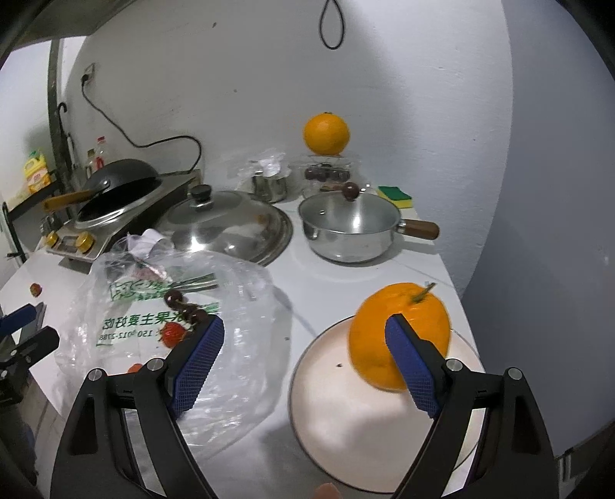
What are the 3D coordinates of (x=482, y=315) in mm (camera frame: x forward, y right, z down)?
(404, 399, 142)

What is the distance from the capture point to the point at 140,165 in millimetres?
540

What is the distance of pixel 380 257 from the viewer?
1.241ft

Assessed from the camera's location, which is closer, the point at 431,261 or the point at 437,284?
the point at 437,284

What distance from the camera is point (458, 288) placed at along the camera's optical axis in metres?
0.74

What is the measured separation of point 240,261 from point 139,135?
750mm

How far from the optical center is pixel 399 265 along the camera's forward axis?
1.181 ft

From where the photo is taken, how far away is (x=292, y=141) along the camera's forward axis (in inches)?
23.05

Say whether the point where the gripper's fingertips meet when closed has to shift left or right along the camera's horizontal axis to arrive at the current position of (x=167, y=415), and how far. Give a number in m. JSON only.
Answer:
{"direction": "left", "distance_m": 0.040}

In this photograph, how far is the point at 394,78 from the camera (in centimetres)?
44.0

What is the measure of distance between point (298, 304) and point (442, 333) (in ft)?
0.62

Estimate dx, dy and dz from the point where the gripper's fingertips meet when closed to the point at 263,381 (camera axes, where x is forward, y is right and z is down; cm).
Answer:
(5.6, -3.6, 7.8)

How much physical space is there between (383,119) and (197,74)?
0.54m

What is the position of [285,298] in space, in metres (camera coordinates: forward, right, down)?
(0.313, -0.025, 0.062)

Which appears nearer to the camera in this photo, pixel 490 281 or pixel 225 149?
pixel 490 281

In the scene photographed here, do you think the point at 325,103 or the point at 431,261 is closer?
the point at 431,261

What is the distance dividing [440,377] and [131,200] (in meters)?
0.59

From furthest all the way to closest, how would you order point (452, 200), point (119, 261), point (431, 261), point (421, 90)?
point (452, 200)
point (421, 90)
point (431, 261)
point (119, 261)

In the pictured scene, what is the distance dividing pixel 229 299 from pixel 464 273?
80.8cm

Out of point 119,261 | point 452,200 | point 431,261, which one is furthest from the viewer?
point 452,200

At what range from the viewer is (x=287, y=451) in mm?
151

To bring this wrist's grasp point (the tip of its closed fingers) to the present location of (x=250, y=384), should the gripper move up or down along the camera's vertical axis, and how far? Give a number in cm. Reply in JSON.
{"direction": "down", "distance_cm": 8.1}

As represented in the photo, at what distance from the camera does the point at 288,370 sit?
0.22 m

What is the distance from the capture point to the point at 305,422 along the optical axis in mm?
156

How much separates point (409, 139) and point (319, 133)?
0.894 feet

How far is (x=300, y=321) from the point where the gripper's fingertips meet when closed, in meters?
0.16

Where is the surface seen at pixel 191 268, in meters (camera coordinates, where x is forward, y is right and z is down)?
(0.280, -0.143, 0.021)
